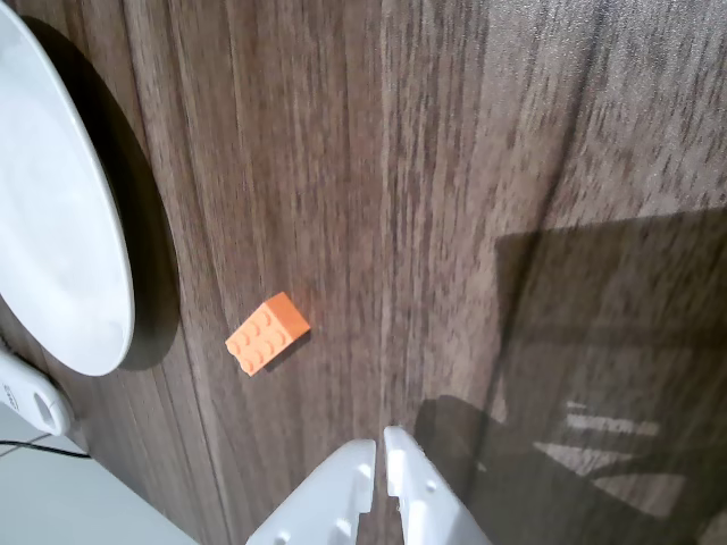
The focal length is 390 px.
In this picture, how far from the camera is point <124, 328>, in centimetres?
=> Its depth is about 15.4 cm.
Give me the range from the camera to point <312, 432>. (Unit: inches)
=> Roughly 5.9 in from the viewpoint.
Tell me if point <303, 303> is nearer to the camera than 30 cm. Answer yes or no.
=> yes
